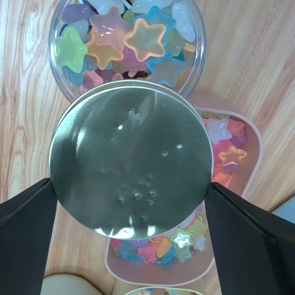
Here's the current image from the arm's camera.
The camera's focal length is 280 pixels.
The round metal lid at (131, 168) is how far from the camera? 13.2 centimetres
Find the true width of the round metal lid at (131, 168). 7.7 centimetres
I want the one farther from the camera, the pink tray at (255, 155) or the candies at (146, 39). the pink tray
